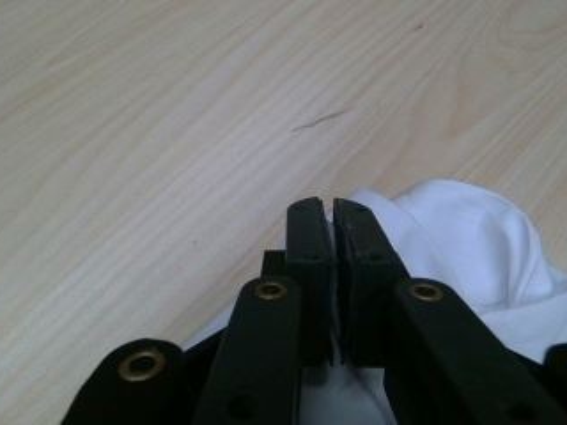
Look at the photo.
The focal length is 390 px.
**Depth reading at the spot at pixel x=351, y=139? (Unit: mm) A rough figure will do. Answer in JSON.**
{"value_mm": 194}

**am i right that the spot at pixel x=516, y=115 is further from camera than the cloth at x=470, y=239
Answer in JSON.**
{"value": true}

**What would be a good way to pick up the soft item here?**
Pinch a raised fold of the fabric between the jaws and lift it gently.

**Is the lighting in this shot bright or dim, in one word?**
Dim

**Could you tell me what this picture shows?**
A black gripper with its jaws nearly closed is over a crumpled white cloth on a pale wood-grain surface.

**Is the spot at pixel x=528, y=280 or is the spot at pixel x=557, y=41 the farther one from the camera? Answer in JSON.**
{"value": "spot at pixel x=557, y=41"}

